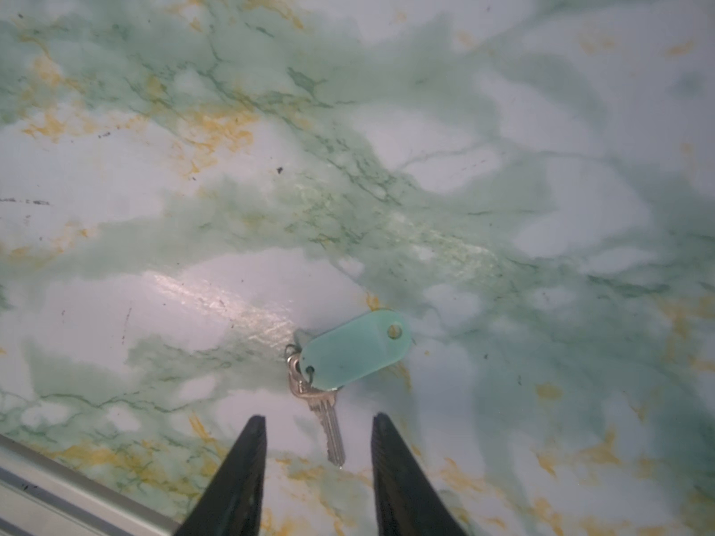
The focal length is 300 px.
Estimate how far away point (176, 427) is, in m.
0.15
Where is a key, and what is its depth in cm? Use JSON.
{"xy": [321, 399], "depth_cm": 13.4}
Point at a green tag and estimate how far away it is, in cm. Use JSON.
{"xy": [368, 343], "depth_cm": 12.7}
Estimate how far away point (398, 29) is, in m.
0.11
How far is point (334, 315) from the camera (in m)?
0.13
